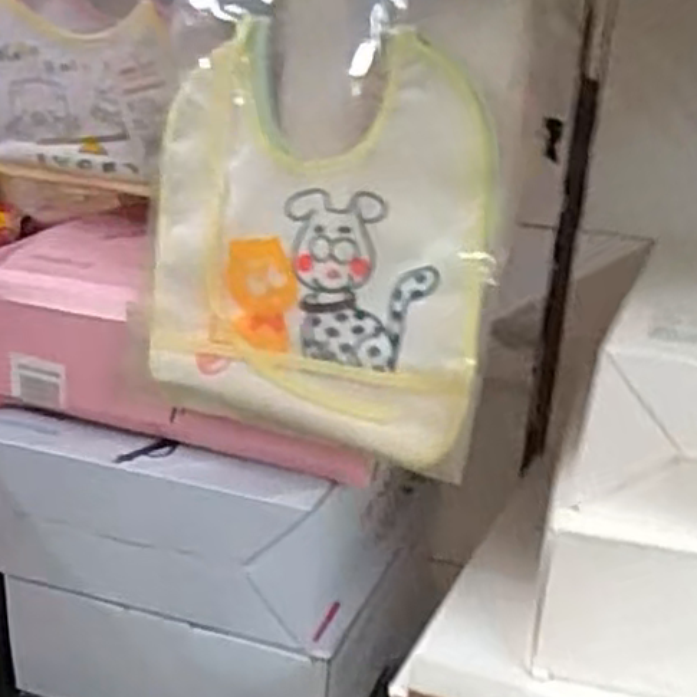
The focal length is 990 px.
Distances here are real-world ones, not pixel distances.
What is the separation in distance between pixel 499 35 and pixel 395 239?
11.8 cm

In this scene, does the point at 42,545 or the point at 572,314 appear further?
the point at 572,314

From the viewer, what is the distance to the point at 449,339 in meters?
0.529

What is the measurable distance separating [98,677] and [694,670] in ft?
1.299

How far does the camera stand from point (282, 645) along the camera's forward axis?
60.5cm

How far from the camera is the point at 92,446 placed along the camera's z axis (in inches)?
24.82

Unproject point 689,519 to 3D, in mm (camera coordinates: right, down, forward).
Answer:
(164, 83, 474)

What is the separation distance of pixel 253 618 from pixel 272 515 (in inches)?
2.97

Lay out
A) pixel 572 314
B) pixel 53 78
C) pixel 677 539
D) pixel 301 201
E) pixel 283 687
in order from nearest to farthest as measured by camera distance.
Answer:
pixel 677 539
pixel 301 201
pixel 283 687
pixel 53 78
pixel 572 314

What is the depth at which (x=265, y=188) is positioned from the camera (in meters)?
0.556

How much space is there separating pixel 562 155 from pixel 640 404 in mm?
288

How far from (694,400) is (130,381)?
32.0cm

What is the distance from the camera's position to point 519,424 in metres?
0.769

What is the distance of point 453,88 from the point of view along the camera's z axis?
0.531 m

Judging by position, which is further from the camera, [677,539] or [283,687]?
[283,687]

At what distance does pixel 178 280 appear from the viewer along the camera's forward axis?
0.576 metres

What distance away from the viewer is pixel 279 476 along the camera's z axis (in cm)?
60.2

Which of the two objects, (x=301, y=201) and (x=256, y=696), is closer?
(x=301, y=201)

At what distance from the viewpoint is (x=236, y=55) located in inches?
21.98

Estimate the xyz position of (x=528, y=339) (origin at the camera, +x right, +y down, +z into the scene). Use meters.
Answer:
(0.134, -0.006, 0.741)

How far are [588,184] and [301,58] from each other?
274 mm

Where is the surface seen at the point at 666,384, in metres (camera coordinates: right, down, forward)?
(0.148, 0.017, 0.462)

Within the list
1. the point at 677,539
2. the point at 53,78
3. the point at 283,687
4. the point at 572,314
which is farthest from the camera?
the point at 572,314
